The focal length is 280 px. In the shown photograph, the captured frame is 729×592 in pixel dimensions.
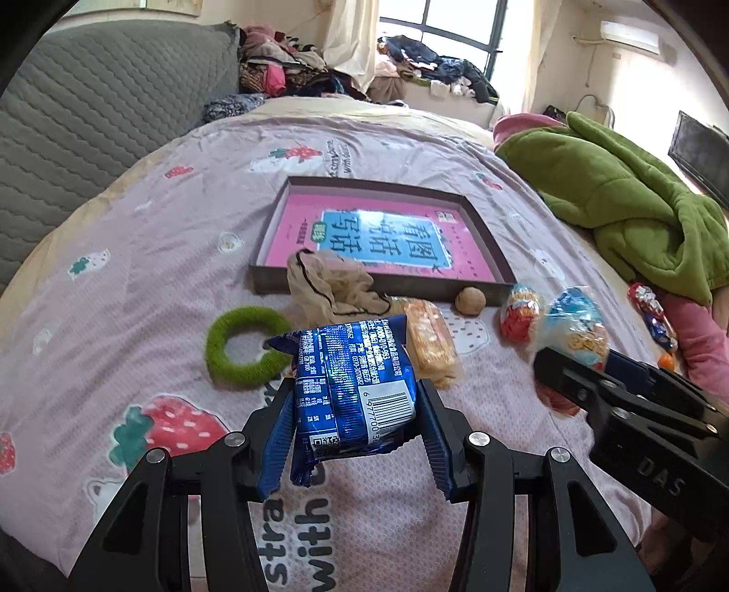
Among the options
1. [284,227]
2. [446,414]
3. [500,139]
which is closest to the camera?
[446,414]

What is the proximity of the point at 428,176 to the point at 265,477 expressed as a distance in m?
0.595

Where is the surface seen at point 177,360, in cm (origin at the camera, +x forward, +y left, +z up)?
(20.5, 15.8, -4.2)

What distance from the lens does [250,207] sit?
0.377m

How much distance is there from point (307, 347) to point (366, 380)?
2.7 cm

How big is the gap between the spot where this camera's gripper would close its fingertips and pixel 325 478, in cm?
8.5

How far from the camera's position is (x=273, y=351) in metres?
0.217

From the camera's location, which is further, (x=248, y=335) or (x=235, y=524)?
(x=248, y=335)

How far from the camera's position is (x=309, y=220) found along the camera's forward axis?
0.373 metres

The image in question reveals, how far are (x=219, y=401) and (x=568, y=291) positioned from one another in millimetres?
255

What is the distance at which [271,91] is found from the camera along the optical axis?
48.36 inches

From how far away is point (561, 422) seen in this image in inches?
8.04

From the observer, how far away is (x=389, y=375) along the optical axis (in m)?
0.113

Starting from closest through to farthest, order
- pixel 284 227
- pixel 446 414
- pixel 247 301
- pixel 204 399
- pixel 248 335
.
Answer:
pixel 446 414, pixel 204 399, pixel 248 335, pixel 247 301, pixel 284 227

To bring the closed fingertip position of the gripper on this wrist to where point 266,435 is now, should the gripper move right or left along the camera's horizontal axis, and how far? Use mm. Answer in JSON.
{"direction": "left", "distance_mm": 29}

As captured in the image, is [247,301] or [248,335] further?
[247,301]

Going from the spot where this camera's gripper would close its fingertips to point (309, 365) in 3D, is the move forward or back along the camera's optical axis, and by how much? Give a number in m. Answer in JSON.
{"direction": "back", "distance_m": 0.023}

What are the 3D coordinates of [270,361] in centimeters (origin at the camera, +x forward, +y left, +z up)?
(21.1, 7.0, -3.8)

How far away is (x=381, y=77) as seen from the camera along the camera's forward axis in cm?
183.7

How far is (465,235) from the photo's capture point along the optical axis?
39.6cm

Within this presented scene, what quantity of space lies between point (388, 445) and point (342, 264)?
0.564 ft

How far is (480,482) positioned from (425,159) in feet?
2.267

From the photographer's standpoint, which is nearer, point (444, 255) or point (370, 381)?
point (370, 381)

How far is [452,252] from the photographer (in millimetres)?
362

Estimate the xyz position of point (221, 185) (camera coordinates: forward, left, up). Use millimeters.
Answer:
(417, 245, 224)

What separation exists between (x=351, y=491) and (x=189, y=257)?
0.300 metres

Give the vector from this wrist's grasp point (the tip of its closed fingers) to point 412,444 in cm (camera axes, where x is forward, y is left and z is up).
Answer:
(5.5, -3.8, -6.1)
